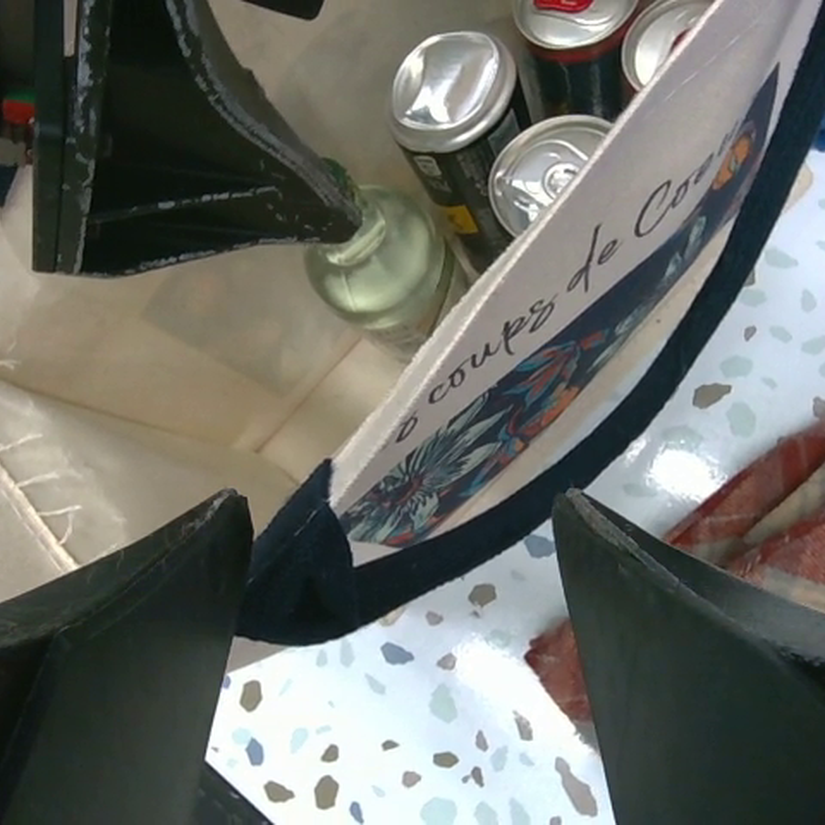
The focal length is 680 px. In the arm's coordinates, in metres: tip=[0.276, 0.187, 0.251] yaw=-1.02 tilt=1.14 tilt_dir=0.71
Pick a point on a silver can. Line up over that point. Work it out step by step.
Silver can: at (550, 153)
Where the gripper would land: (541, 553)
Gap right in the image: about 0.029 m
Gap up in the image: about 0.141 m
Image right, in the arm's axes = (cos(yaw), sin(yaw)) = (cos(-1.02), sin(-1.02)) = (0.523, -0.852)
Image up, in the arm's axes = (-sin(yaw), cos(yaw)) = (0.852, 0.523)
Move = gap right * image right + gap up * image up = 0.029 * (0.523, -0.852) + 0.141 * (0.852, 0.523) = (0.135, 0.049) m
New position = tip + move = (0.276, 0.187) + (0.135, 0.049) = (0.411, 0.236) m
Distance to move = sqrt(0.135^2 + 0.049^2) = 0.144 m
Lined up before moving (within 0.02 m)? 0.144 >= 0.02, so no
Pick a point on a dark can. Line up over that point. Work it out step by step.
Dark can: at (458, 110)
Where the gripper would land: (541, 553)
Gap right in the image: about -0.005 m
Gap up in the image: about 0.165 m
Image right, in the arm's axes = (cos(yaw), sin(yaw)) = (cos(-1.02), sin(-1.02)) = (0.523, -0.852)
Image up, in the arm's axes = (-sin(yaw), cos(yaw)) = (0.852, 0.523)
Move = gap right * image right + gap up * image up = -0.005 * (0.523, -0.852) + 0.165 * (0.852, 0.523) = (0.138, 0.091) m
New position = tip + move = (0.276, 0.187) + (0.138, 0.091) = (0.414, 0.278) m
Distance to move = sqrt(0.138^2 + 0.091^2) = 0.165 m
Lined up before moving (within 0.02 m)? 0.165 >= 0.02, so no
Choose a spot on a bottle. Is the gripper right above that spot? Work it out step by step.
Bottle: at (394, 279)
Where the gripper would land: (541, 553)
Gap right in the image: about -0.044 m
Gap up in the image: about 0.114 m
Image right, in the arm's axes = (cos(yaw), sin(yaw)) = (cos(-1.02), sin(-1.02)) = (0.523, -0.852)
Image up, in the arm's axes = (-sin(yaw), cos(yaw)) = (0.852, 0.523)
Move = gap right * image right + gap up * image up = -0.044 * (0.523, -0.852) + 0.114 * (0.852, 0.523) = (0.074, 0.097) m
New position = tip + move = (0.276, 0.187) + (0.074, 0.097) = (0.350, 0.284) m
Distance to move = sqrt(0.074^2 + 0.097^2) = 0.122 m
Lined up (within 0.02 m)? 0.122 >= 0.02, so no
